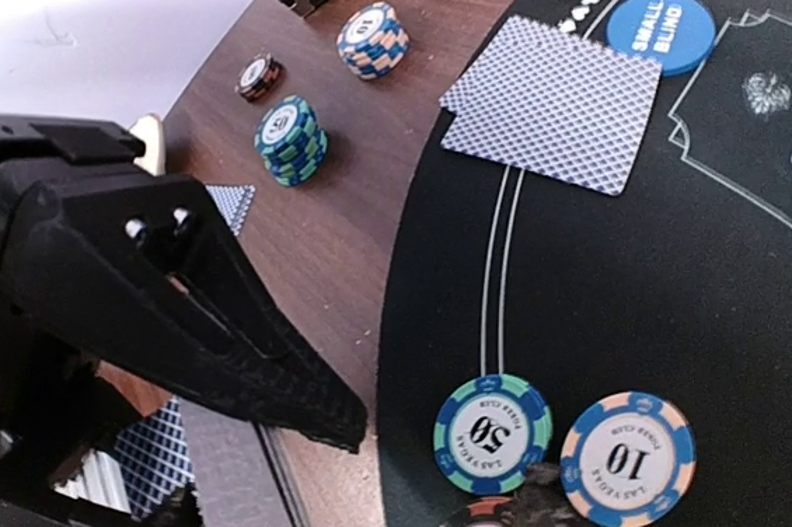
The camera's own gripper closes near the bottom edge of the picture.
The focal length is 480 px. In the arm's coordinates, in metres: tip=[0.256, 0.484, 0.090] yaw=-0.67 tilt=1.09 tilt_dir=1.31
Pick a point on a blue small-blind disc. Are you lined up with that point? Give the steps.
Blue small-blind disc: at (660, 30)
Spot straight below the gripper: (357, 514)
Offset right in the picture ~ 0.116 m
Offset up in the picture ~ 0.158 m
Picture right, in the arm's axes = (cos(yaw), sin(yaw)) = (cos(-0.67), sin(-0.67)) = (0.784, -0.621)
Picture up, in the arm's axes = (-sin(yaw), cos(yaw)) = (0.621, 0.784)
Move = offset right * picture right + offset up * picture up = 0.116 * (0.784, -0.621) + 0.158 * (0.621, 0.784) = (0.189, 0.052) m
Goal = tip + move = (0.256, 0.484) + (0.189, 0.052) = (0.445, 0.536) m
Distance to move = sqrt(0.189**2 + 0.052**2) = 0.196 m
Lined up (within 0.02 m)? 0.196 >= 0.02, so no
